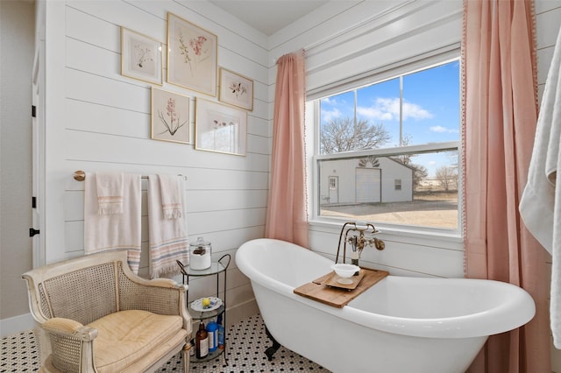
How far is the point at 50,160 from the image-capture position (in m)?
1.50

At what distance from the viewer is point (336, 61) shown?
2.23 meters

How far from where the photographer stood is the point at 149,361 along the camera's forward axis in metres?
1.26

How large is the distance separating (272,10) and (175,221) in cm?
207

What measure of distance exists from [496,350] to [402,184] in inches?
44.0

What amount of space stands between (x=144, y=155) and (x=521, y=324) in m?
2.30

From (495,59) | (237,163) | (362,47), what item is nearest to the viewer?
(495,59)

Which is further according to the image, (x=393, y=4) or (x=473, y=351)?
(x=393, y=4)

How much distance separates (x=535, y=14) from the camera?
4.51 ft

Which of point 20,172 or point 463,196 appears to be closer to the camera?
point 463,196

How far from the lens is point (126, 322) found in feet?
4.73

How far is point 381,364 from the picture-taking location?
122 cm

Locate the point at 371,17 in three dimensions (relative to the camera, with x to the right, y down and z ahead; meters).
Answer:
(0.70, -1.31, 1.99)

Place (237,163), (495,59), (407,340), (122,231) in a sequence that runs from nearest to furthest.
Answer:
(407,340) → (495,59) → (122,231) → (237,163)

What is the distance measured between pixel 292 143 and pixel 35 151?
6.81 feet

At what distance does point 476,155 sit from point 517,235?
0.47m

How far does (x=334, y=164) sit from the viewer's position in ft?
7.97

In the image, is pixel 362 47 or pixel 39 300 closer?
pixel 39 300

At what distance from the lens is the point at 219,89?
236cm

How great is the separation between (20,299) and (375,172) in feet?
10.3

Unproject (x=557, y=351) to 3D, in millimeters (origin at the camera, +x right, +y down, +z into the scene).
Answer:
(1405, 839, 1311)

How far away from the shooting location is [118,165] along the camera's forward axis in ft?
5.82

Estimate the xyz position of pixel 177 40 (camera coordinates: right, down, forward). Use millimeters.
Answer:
(-826, -1170, 2068)
